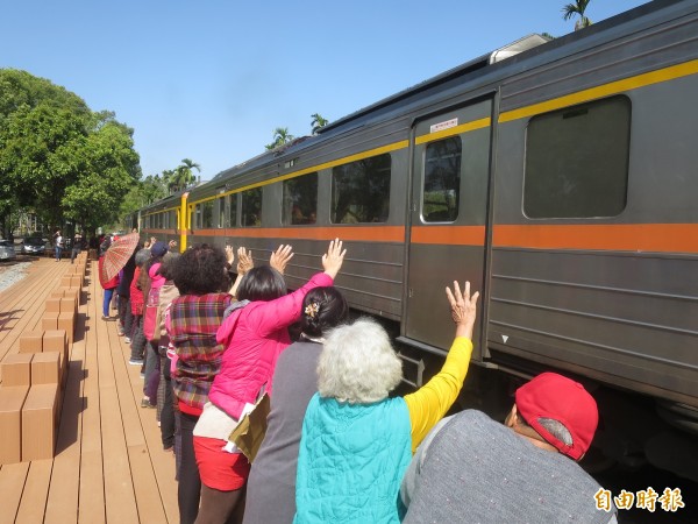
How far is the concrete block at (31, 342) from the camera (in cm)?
615.6
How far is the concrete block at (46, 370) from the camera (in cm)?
502.0
